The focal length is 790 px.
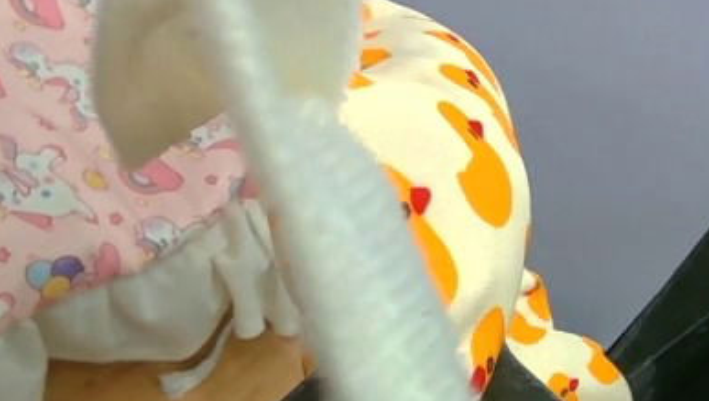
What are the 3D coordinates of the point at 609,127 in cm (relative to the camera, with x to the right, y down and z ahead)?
(25.8, -7.4, 77.9)

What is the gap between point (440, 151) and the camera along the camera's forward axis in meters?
0.118

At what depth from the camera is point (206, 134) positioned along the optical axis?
1.539 ft

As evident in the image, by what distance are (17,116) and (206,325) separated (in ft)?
0.497

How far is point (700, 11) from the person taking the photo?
2.310ft

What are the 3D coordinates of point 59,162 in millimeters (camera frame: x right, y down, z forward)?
(-144, -19, 407)

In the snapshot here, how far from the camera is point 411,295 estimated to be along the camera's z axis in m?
0.083

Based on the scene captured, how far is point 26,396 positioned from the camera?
15.86 inches

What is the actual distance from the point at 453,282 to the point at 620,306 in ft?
2.577

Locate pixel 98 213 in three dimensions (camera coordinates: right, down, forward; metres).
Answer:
(-0.124, 0.006, 0.400)

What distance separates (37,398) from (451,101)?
36.1 centimetres

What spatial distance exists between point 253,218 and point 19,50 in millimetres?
157

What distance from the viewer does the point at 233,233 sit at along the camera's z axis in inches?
18.33

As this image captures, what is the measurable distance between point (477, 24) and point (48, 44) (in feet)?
1.514

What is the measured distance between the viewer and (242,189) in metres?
0.473

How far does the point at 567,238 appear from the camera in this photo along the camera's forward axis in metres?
0.838

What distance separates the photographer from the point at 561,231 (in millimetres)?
839

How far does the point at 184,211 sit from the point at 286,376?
213 millimetres
